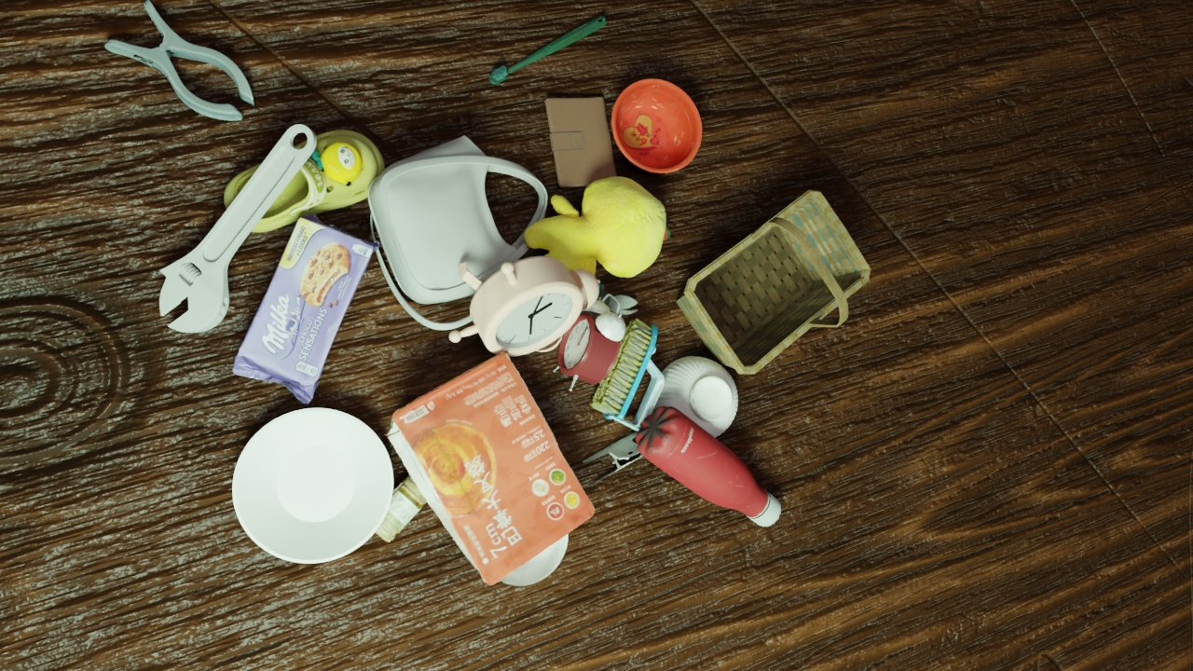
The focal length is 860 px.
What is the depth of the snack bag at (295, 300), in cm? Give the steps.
Opposite edges: (336, 228), (272, 381)
Actual size across the line of sight ≈ 19.4 cm
Size in pixels = √((336 - 272)² + (381 - 228)²) = 166 px
Distance from the camera = focal length × actual size / size in pixels = 860 × 19.4 / 166 = 100.5 cm
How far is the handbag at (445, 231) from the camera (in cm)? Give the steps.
Opposite edges: (525, 167), (407, 313)
Actual size across the line of sight ≈ 23.3 cm
Size in pixels = √((525 - 407)² + (313 - 167)²) = 188 px
Distance from the camera = focal length × actual size / size in pixels = 860 × 23.3 / 188 = 106.6 cm
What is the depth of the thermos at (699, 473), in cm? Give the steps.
Opposite edges: (643, 420), (778, 520)
Actual size across the line of sight ≈ 21.8 cm
Size in pixels = √((778 - 643)² + (520 - 420)²) = 168 px
Distance from the camera = focal length × actual size / size in pixels = 860 × 21.8 / 168 = 111.6 cm
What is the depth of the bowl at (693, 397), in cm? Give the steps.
Opposite edges: (662, 369), (737, 411)
Actual size across the line of sight ≈ 11.4 cm
Size in pixels = √((737 - 662)² + (411 - 369)²) = 86 px
Distance from the camera = focal length × actual size / size in pixels = 860 × 11.4 / 86 = 114.0 cm
